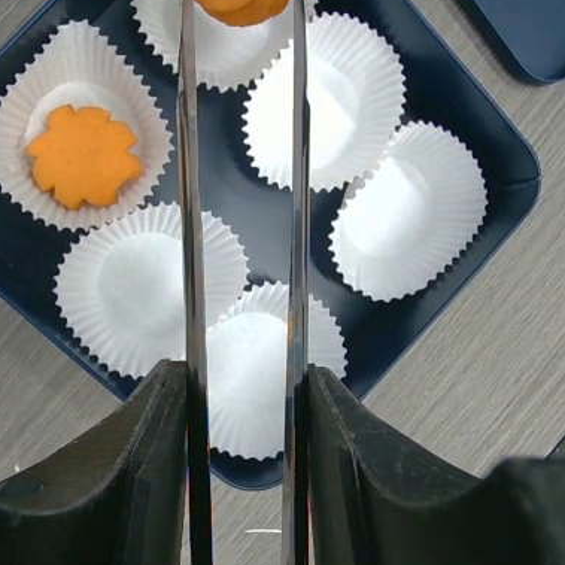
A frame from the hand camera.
> If the white paper cup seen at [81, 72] must leave the photo by the nearest side, which way does it travel, right or left?
left
> Suppose the image is cut in two down the middle and only the left piece is saved. Is the white paper cup in the saved piece?
yes
